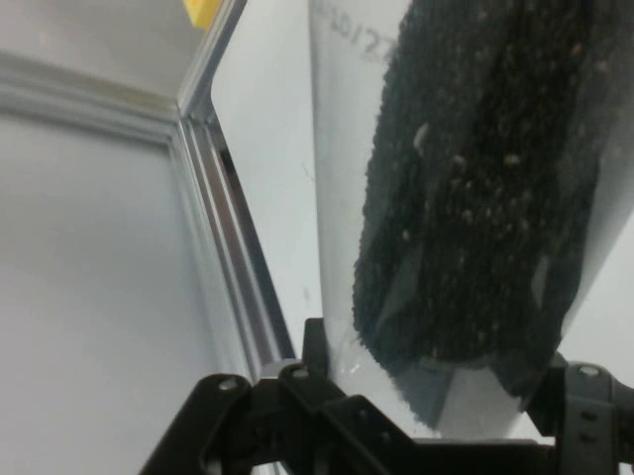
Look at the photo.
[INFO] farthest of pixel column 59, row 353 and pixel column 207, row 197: Pixel column 207, row 197.
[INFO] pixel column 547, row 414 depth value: 5.7 inches.
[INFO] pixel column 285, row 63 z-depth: 25.4 inches.
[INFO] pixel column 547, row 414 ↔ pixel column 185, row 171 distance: 32.8 inches.
